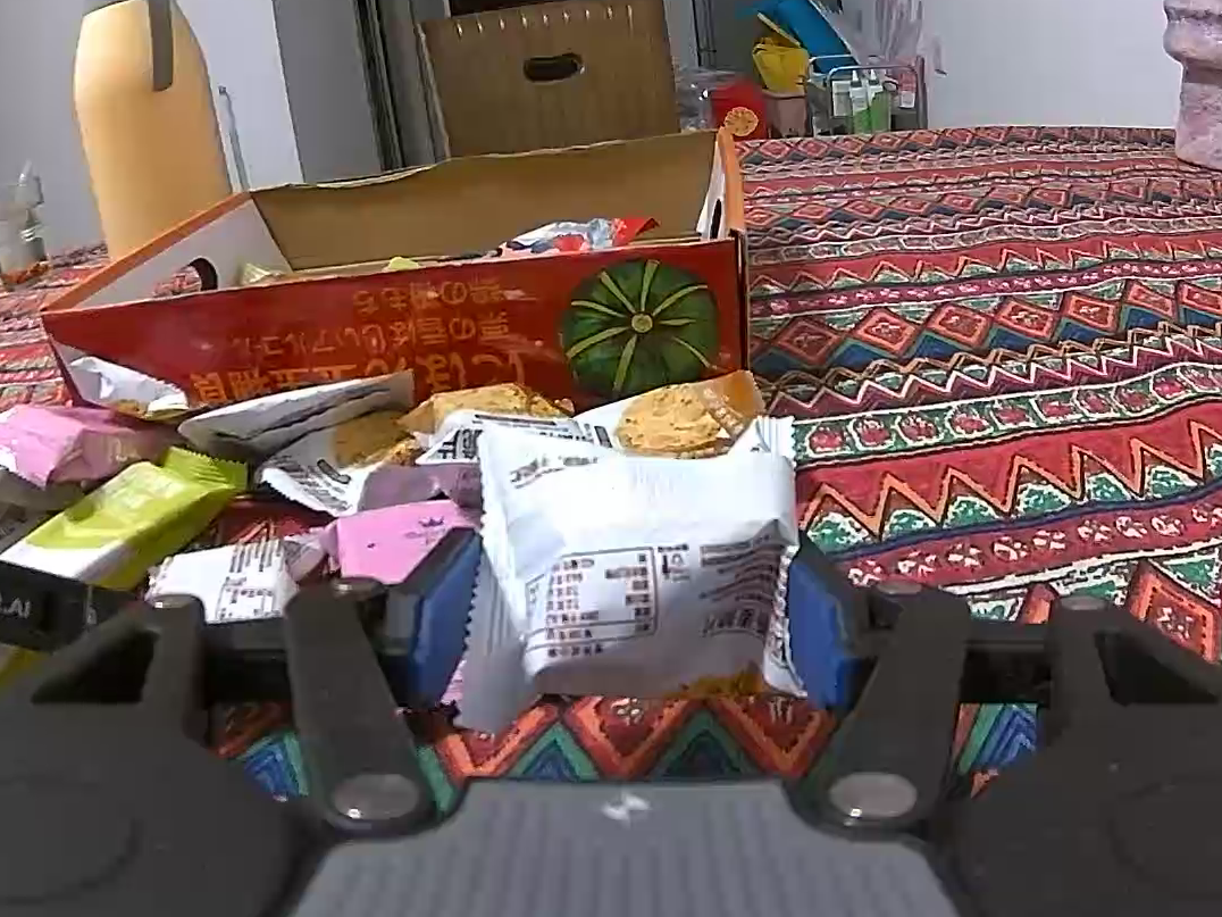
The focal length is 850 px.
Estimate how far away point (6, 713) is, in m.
0.06
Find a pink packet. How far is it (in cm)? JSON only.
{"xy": [42, 443], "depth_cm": 25.9}
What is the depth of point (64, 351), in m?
0.33
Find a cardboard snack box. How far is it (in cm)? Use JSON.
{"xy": [591, 325], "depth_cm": 30.8}
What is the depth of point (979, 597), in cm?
20.7
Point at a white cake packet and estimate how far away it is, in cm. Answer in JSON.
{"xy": [628, 577], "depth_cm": 12.8}
